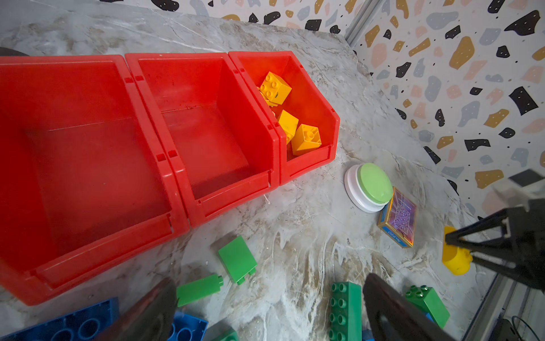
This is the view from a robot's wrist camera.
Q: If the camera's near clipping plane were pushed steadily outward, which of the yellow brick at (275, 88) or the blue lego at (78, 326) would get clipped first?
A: The blue lego
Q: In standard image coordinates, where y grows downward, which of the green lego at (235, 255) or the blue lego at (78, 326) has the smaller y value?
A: The green lego
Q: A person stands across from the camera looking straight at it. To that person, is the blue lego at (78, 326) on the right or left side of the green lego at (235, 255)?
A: Right
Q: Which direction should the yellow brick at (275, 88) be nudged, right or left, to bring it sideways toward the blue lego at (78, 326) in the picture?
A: Left
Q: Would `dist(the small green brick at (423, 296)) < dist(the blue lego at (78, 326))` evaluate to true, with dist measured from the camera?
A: No
